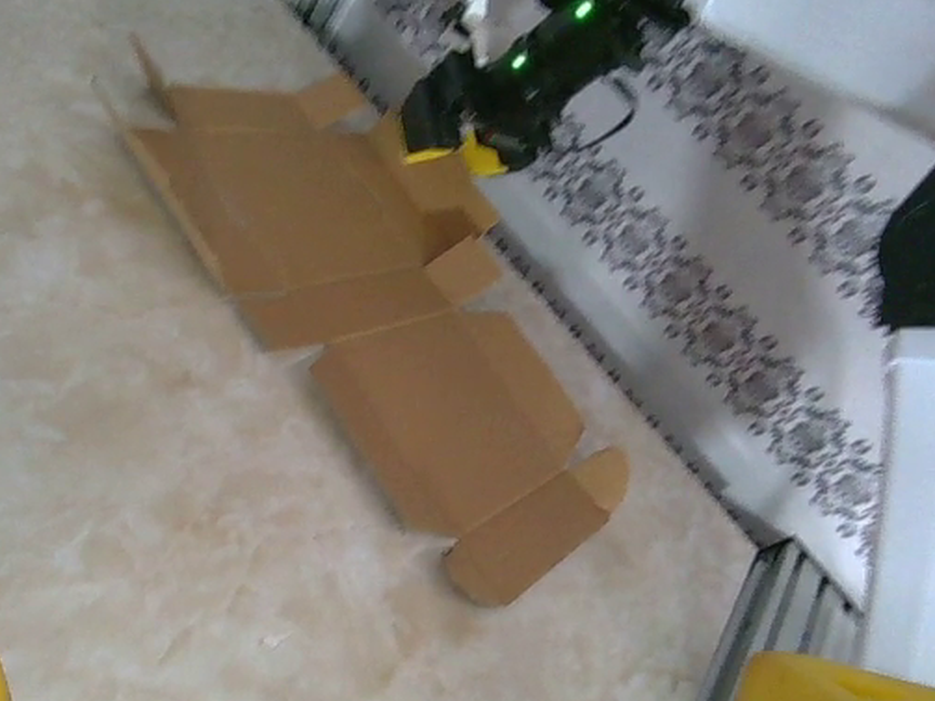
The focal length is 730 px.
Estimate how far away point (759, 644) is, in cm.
56.5
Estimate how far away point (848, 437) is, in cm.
63.3
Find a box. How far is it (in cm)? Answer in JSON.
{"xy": [346, 250], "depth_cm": 55.9}
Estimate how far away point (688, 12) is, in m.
0.434
